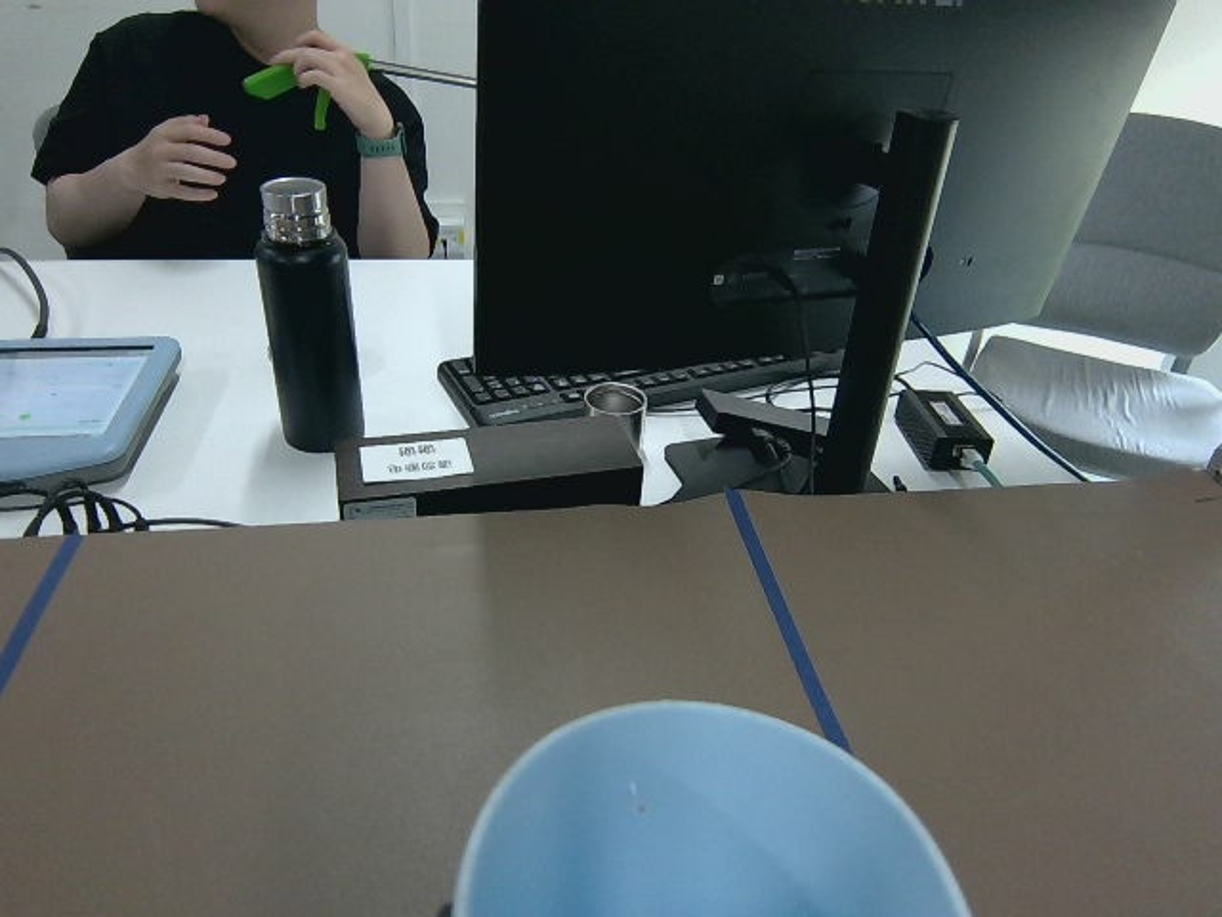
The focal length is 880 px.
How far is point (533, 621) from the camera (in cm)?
47.7
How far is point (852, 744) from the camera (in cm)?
42.5
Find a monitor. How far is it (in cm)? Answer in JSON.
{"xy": [766, 172], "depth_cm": 60.0}
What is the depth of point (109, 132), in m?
1.193
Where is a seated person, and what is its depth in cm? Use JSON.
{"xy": [228, 132], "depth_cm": 117.8}
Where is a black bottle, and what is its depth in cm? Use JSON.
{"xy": [308, 316], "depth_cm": 70.4}
